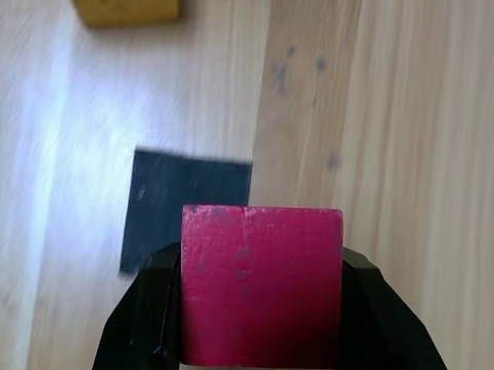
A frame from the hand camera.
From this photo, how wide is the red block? It's about 38 mm across.
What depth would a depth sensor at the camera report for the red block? I'd estimate 95 mm.
